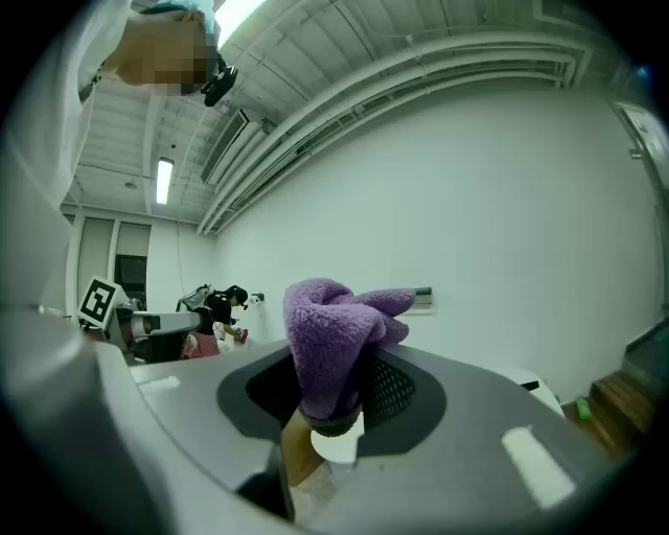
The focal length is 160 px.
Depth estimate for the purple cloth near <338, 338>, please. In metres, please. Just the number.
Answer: 0.069
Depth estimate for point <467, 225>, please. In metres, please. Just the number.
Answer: 0.776
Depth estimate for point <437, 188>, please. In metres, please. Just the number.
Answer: 0.886
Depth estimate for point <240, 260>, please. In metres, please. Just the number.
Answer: 2.396
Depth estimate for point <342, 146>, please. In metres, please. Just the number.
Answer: 1.367
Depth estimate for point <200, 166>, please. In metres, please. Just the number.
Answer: 1.696
